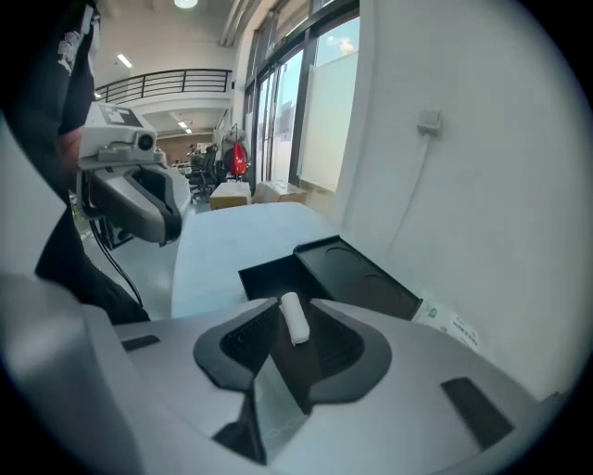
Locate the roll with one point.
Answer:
[294, 318]

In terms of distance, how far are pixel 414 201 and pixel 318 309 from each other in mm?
584

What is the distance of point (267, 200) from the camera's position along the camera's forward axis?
50.64 inches

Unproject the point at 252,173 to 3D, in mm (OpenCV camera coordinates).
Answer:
(-930, -1277, 2745)

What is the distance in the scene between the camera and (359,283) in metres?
0.244

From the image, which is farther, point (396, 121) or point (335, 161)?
point (335, 161)

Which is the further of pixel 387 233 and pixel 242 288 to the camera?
pixel 387 233

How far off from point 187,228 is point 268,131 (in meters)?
2.133

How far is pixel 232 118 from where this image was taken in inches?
105.32

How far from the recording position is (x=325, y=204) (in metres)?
1.413

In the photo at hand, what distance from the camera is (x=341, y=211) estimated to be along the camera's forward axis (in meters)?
0.744

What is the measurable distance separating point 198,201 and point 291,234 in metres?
2.957

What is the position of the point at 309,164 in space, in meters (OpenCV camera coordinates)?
(0.133, -0.739, 1.408)

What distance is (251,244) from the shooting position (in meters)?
0.431

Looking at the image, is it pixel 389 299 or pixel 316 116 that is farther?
pixel 316 116

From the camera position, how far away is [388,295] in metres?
0.218

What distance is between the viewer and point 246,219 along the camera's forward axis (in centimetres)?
57.1

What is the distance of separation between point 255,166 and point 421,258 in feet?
9.847
